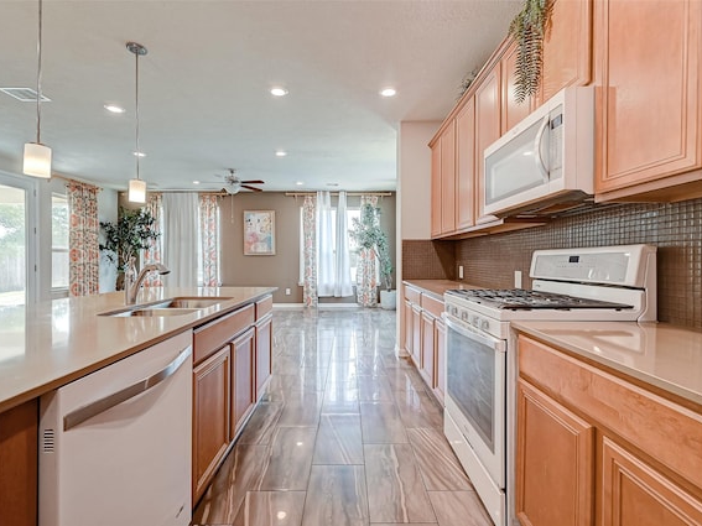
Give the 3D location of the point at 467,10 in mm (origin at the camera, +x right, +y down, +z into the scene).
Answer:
(697, -1518, 2246)

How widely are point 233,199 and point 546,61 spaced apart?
7413 millimetres

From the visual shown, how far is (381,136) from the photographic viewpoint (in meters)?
4.64

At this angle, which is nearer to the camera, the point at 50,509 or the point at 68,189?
the point at 50,509

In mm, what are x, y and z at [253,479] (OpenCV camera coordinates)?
(-503, 1110, 1885)

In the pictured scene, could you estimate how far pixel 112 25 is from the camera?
233 cm

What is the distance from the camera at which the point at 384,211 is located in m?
8.33

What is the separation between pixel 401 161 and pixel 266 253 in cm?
492

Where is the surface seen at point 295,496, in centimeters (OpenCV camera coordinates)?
(-27, 112, 176)

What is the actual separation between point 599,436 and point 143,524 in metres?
1.33

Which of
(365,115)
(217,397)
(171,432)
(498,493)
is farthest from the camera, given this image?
(365,115)

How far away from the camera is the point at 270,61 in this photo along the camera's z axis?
9.19ft

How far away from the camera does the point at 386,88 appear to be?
129 inches

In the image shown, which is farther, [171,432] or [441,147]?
[441,147]

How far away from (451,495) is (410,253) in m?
2.63

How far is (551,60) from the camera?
1.69 metres

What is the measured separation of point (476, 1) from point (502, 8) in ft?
0.61

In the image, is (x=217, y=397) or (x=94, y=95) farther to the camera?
(x=94, y=95)

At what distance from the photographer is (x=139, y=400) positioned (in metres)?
1.06

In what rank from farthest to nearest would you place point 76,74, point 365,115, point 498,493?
point 365,115, point 76,74, point 498,493

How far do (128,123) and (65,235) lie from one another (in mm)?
4042

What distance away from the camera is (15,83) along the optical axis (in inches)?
122

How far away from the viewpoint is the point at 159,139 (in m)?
4.66
